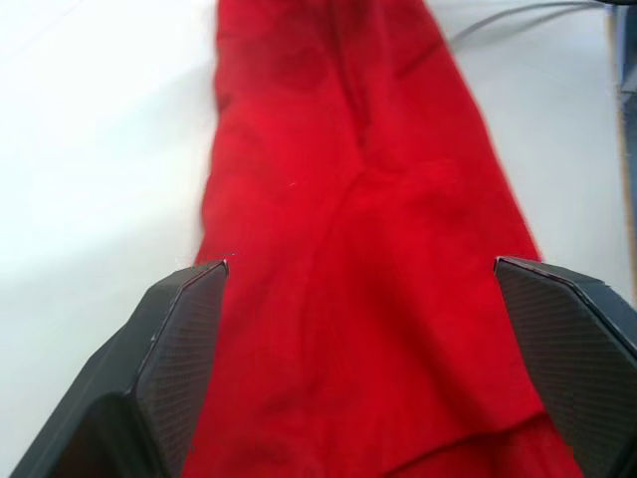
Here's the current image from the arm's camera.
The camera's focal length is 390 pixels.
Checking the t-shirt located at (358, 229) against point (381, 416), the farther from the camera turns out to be the t-shirt located at (358, 229).
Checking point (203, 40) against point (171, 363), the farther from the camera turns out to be point (203, 40).
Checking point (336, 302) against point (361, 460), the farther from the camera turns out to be point (336, 302).
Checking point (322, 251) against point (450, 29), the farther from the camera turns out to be point (450, 29).
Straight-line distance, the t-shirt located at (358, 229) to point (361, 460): ten centimetres.
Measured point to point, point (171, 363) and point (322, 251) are twelve centimetres apart.
